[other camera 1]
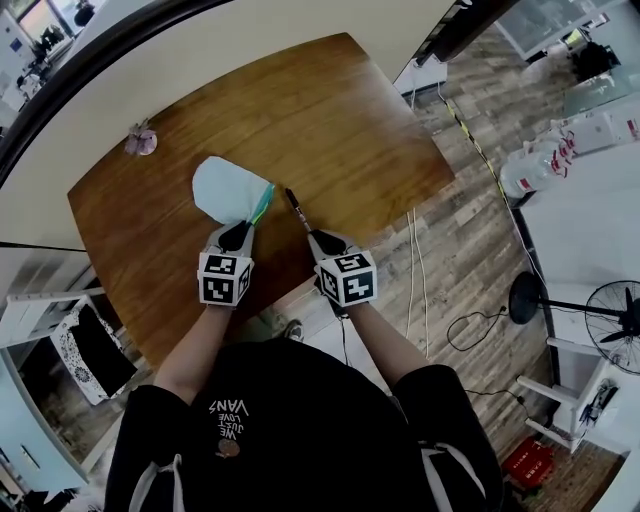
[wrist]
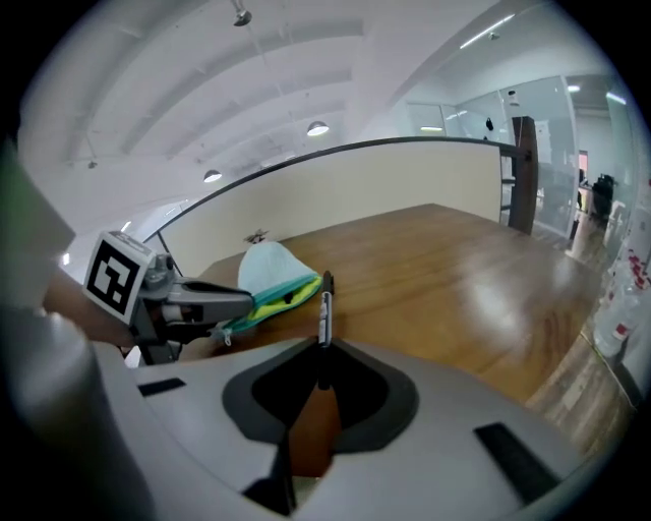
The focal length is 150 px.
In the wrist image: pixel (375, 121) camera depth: 263.0 centimetres
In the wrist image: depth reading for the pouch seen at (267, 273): 25.7 centimetres
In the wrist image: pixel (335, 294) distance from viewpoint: 22.6 centimetres
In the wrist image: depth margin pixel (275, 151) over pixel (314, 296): 333.0 centimetres
